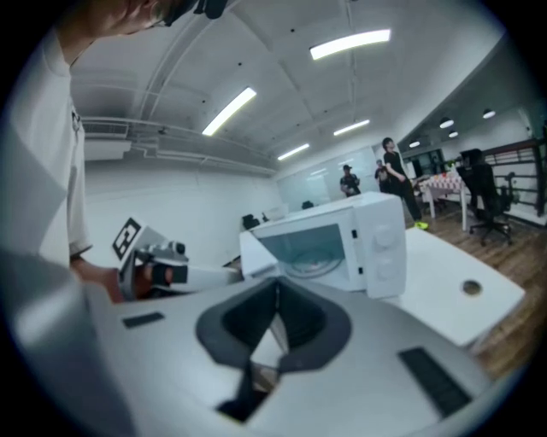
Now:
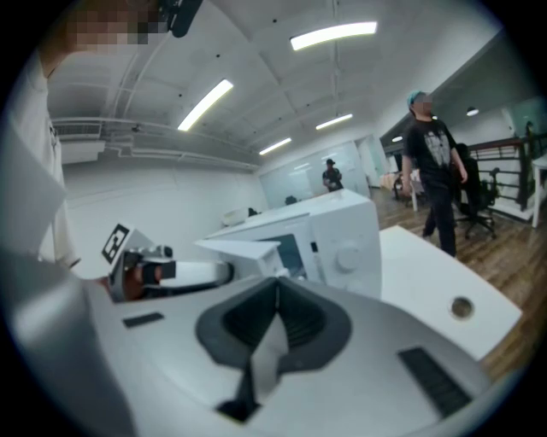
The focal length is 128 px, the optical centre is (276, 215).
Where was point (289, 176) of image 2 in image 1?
[306, 181]
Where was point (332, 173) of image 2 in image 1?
[350, 179]
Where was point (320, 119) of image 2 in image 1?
[338, 125]
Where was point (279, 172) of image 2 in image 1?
[297, 177]
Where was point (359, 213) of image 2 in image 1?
[389, 206]
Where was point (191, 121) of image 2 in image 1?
[215, 126]
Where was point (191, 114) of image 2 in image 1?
[215, 120]
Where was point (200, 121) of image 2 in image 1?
[222, 127]
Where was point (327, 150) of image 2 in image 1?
[344, 156]
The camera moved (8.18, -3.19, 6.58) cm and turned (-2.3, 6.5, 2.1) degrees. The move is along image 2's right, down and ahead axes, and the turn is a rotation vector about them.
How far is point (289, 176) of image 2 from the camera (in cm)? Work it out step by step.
Match in image 1: (306, 181)
Lens distortion: small
Corrected for the turn = (306, 181) rotated by (2.3, -6.5, -2.1) degrees = (290, 175)
Shift in x = 290 - 289 = 1 px, too small to triangulate
Depth ≈ 528.5 cm
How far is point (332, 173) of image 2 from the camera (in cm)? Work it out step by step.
Match in image 1: (350, 179)
Lens distortion: too large to triangulate
Depth ≈ 299.3 cm
